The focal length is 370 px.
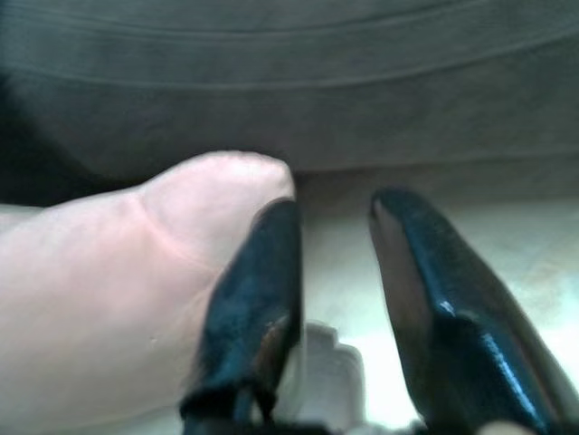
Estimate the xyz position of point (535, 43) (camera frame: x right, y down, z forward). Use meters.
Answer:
(0.156, -0.103, 0.228)

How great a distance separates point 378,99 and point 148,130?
0.563 feet

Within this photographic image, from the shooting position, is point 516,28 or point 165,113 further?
point 165,113

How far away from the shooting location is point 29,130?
290 mm

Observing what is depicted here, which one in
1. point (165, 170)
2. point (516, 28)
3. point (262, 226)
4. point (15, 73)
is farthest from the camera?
point (165, 170)

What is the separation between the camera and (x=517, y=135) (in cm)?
28.8

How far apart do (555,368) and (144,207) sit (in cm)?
26.3

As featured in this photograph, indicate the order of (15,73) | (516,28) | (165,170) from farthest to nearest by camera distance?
(165,170)
(15,73)
(516,28)

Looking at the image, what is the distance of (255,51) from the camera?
0.233m

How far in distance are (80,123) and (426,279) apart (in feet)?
0.948

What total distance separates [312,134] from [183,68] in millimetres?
102

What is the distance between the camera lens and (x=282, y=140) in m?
0.281

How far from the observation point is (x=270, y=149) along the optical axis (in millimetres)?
289

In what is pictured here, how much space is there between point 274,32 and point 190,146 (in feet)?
0.358

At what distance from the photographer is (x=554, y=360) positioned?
0.061 metres

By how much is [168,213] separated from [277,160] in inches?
3.73

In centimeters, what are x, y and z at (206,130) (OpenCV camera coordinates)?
(-6.1, -5.8, 27.5)

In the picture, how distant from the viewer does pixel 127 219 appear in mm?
270

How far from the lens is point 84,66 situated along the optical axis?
0.793 ft

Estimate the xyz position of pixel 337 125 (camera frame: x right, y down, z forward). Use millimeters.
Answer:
(38, -62, 271)

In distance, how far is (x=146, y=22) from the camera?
22.6 centimetres

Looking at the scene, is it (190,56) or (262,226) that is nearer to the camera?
(262,226)

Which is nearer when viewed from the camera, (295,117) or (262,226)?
(262,226)
